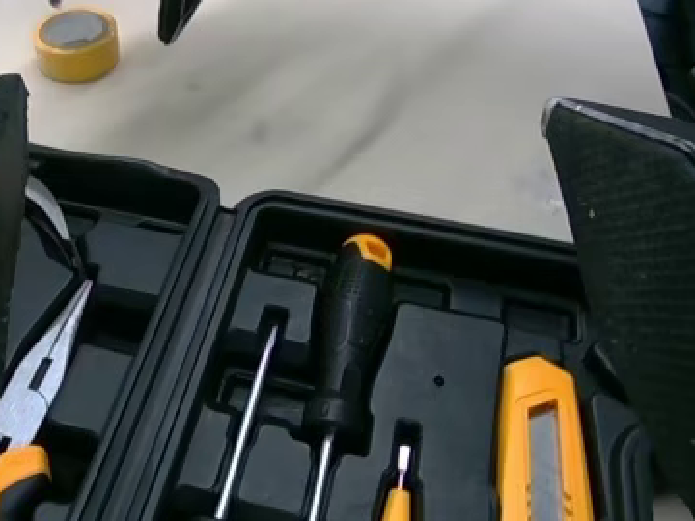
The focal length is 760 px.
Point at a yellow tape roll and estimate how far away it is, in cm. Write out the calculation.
Location: (78, 64)
Edges: (33, 46), (118, 46)
Apparent span = 118 - 33 = 85 px
Actual span ≈ 4.4 cm
Depth = focal length * actual span / apparent span = 760 * 4.4 / 85 = 39.3 cm
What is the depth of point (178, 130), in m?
0.372
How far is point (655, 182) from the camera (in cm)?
7.5
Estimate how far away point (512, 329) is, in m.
0.265
